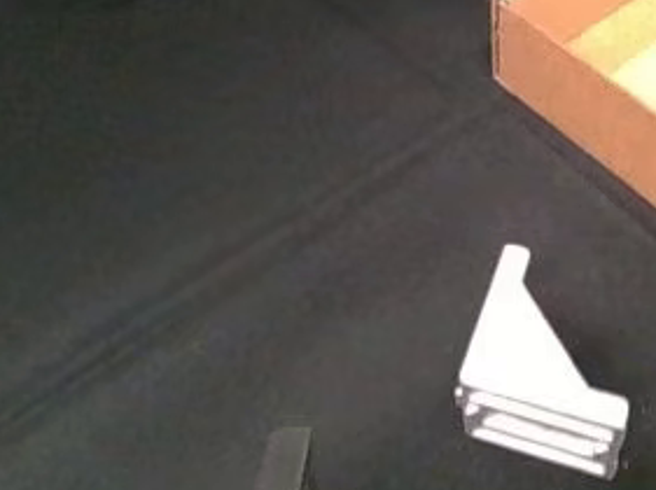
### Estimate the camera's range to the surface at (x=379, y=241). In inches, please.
11.1 in

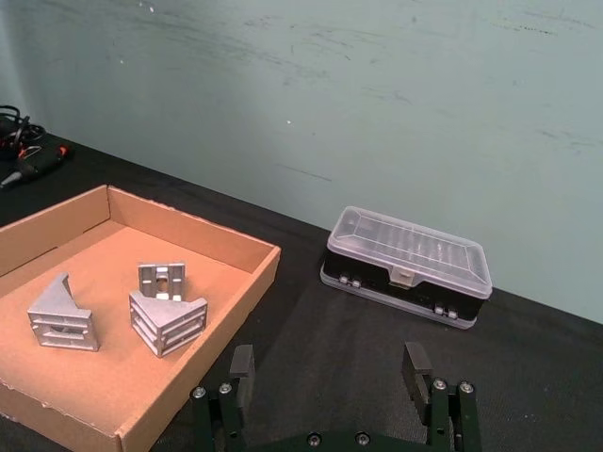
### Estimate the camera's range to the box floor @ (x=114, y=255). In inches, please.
13.7 in

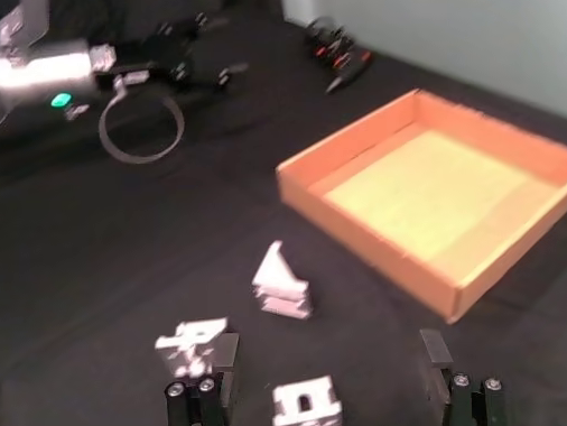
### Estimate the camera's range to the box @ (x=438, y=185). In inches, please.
16.8 in

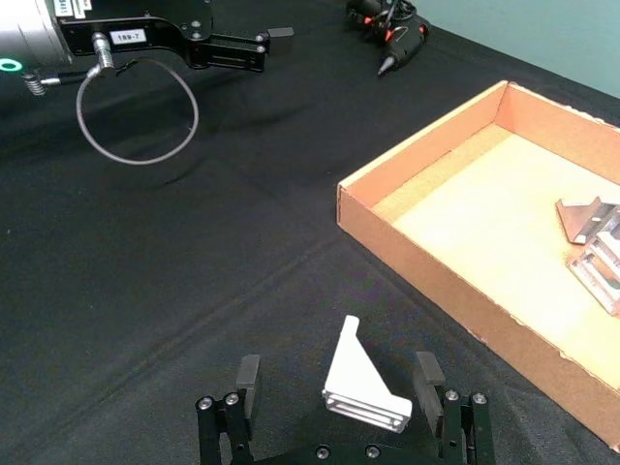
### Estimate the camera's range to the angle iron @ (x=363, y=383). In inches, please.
6.8 in

